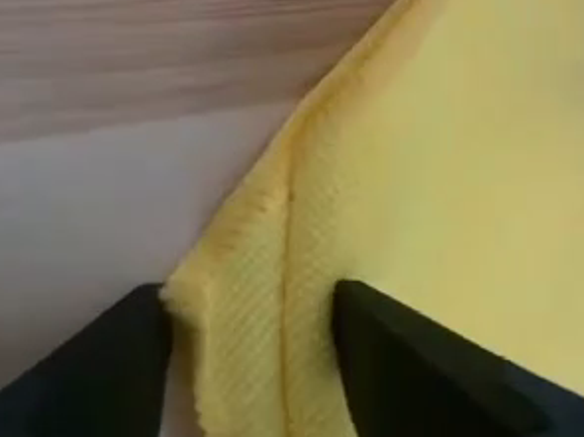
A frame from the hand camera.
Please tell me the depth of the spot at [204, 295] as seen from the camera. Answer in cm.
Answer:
10.5
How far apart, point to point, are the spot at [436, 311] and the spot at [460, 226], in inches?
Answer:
0.8
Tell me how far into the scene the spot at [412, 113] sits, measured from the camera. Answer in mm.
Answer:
135
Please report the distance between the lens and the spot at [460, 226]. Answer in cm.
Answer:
14.2
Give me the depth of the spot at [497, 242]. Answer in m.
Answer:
0.149
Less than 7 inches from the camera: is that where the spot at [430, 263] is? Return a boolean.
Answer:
True
